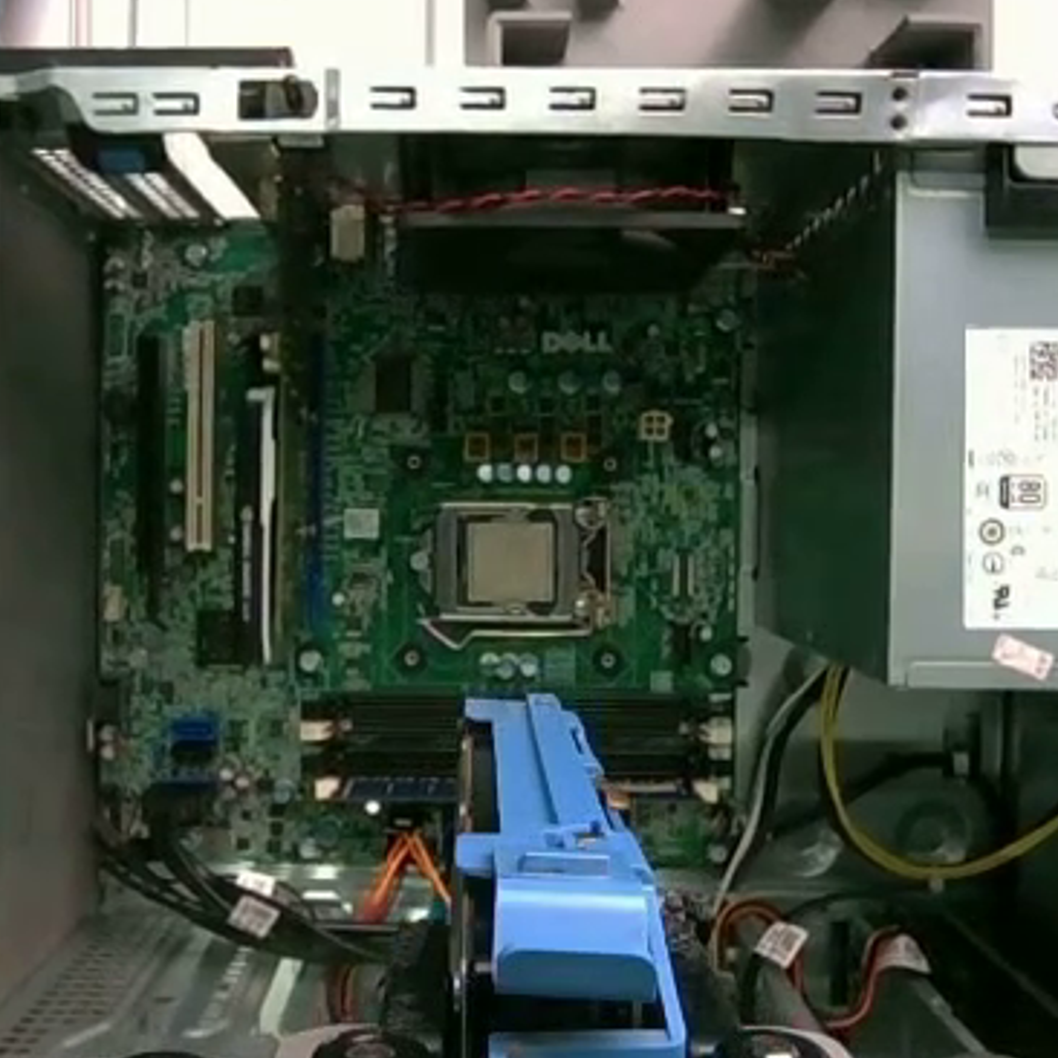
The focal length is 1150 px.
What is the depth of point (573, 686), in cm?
43.5
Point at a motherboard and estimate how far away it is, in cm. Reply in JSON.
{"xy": [400, 495], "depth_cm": 43.5}
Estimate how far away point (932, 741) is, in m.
0.446
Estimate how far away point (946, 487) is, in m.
0.295
